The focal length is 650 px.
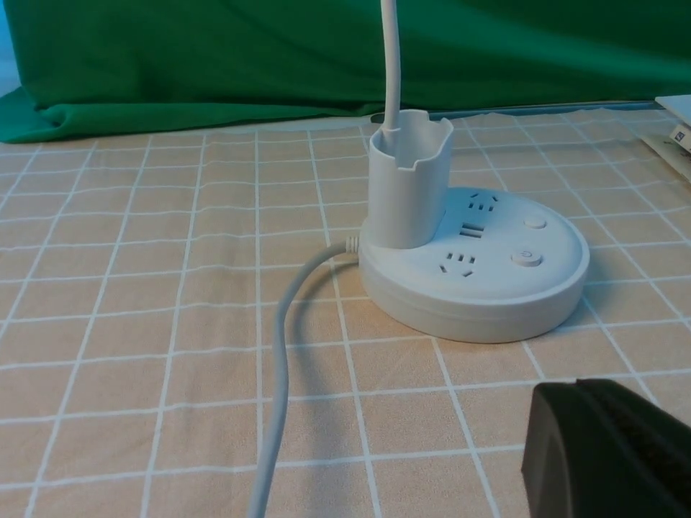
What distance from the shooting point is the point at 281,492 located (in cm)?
28.8

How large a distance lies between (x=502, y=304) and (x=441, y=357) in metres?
0.04

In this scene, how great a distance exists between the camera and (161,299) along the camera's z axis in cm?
40.8

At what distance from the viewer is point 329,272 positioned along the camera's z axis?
43.0 cm

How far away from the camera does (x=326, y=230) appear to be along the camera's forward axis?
1.560 feet

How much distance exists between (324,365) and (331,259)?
0.343 ft

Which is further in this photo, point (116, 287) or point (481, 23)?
point (481, 23)

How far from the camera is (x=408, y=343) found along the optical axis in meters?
0.37

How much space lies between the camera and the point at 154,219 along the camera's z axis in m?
0.49

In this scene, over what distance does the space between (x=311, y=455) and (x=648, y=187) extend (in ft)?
1.20

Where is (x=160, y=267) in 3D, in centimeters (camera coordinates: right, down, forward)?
(-12.5, 0.6, 43.7)

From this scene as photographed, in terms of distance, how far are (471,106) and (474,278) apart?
0.33m

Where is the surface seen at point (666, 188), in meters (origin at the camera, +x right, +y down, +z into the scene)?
(0.251, -0.056, 0.519)

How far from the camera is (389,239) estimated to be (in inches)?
15.21

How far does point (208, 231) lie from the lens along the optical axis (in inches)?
18.74

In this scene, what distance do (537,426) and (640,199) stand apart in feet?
1.45

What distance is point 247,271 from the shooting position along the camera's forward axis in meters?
0.43

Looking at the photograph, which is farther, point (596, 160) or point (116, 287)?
point (596, 160)

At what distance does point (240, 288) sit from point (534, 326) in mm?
182

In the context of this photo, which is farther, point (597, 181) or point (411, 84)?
point (411, 84)

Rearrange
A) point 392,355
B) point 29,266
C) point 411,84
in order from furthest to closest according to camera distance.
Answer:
point 411,84, point 29,266, point 392,355

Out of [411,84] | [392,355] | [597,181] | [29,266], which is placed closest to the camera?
[392,355]

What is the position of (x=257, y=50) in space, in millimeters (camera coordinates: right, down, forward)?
(-83, -197, 617)
